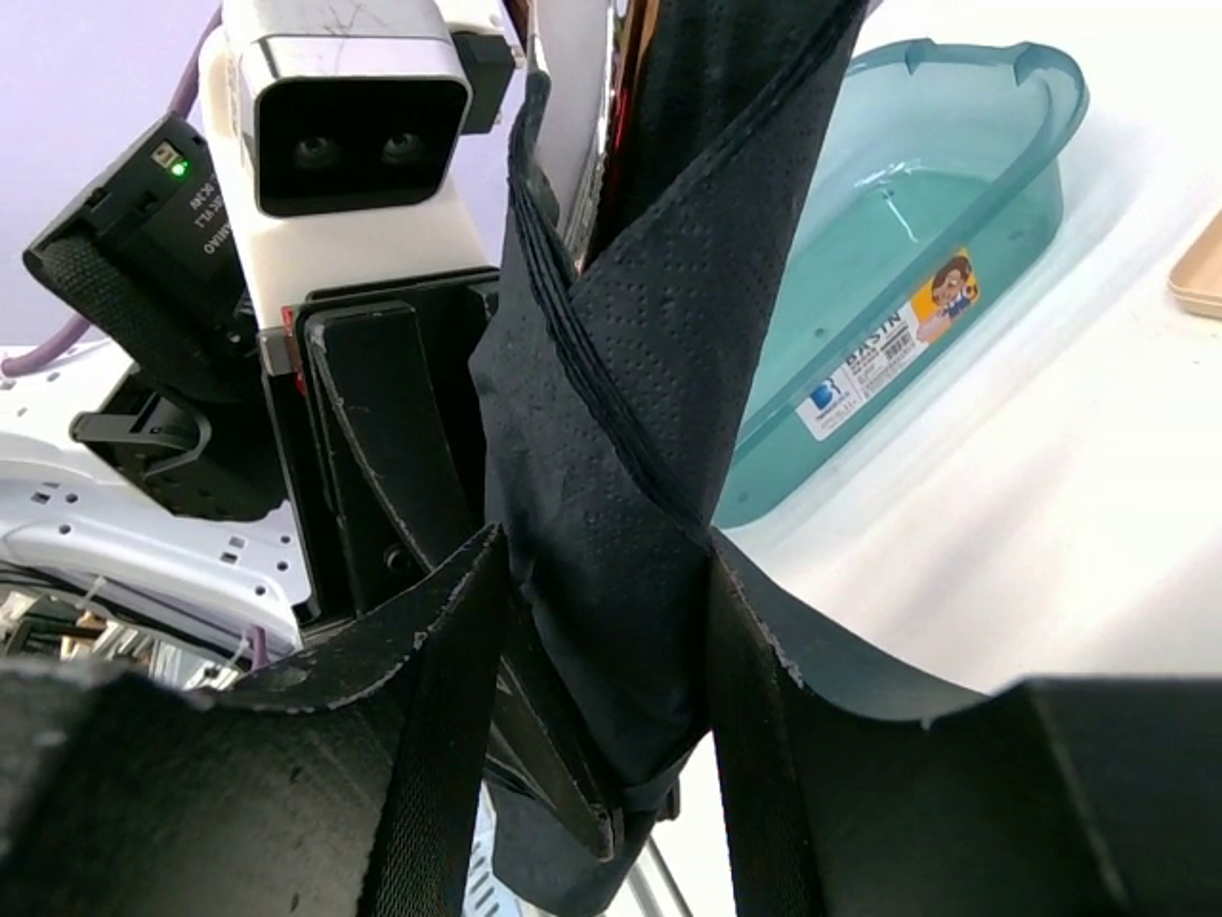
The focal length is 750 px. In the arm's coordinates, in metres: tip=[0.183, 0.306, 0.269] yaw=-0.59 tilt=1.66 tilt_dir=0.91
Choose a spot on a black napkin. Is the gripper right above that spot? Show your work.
Black napkin: at (613, 371)
Where the gripper would land: (599, 548)
Offset right in the image ~ 0.032 m
Offset up in the image ~ -0.004 m
Image right, in the arm's axes = (cos(yaw), sin(yaw)) = (cos(-0.59), sin(-0.59)) = (0.831, -0.556)
Image up, in the arm's axes = (-sin(yaw), cos(yaw)) = (0.556, 0.831)
Move = offset right * image right + offset up * image up = 0.032 * (0.831, -0.556) + (-0.004) * (0.556, 0.831) = (0.024, -0.021) m
Target = tip + move = (0.183, 0.306) + (0.024, -0.021) = (0.207, 0.285) m
Length of the move = sqrt(0.024**2 + (-0.021)**2) = 0.032 m
Lined up (within 0.02 m)? 0.032 >= 0.02, so no
